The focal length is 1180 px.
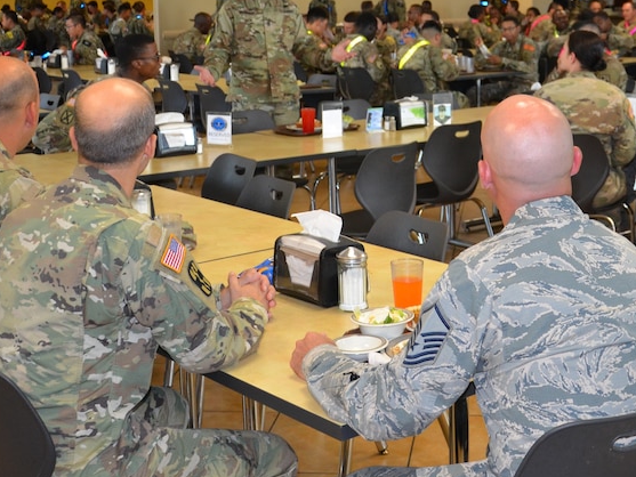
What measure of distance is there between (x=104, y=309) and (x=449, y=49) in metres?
8.26

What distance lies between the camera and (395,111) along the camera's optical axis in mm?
5803

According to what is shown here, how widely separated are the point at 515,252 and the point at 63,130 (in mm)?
3592

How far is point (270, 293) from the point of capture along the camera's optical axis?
2.66 metres

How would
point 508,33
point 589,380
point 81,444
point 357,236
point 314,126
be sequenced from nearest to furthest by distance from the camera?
point 589,380 → point 81,444 → point 357,236 → point 314,126 → point 508,33

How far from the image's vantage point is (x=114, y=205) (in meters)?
2.20

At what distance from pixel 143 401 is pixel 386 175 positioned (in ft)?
8.36

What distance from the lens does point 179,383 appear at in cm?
390

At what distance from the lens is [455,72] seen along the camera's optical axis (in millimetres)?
9438

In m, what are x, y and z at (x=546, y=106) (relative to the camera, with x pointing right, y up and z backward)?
(0.39, 0.23, -2.00)

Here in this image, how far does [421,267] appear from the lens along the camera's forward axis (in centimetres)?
262

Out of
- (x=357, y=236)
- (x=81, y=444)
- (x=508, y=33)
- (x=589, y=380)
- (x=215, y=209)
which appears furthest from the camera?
(x=508, y=33)

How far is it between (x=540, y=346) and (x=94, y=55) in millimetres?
9417

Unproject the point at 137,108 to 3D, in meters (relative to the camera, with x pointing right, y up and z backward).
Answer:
(-0.34, 0.25, -2.30)

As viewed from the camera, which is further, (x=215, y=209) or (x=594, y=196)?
(x=594, y=196)

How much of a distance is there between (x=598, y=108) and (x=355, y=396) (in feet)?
11.1

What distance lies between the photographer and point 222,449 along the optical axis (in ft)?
7.81

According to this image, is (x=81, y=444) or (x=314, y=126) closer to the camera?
(x=81, y=444)

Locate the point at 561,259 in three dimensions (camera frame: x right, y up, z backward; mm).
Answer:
(383, -33, -1836)

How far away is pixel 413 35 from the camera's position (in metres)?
10.3

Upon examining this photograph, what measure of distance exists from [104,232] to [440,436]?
1.90m

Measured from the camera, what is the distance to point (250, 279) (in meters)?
2.68

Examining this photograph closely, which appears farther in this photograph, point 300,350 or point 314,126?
point 314,126
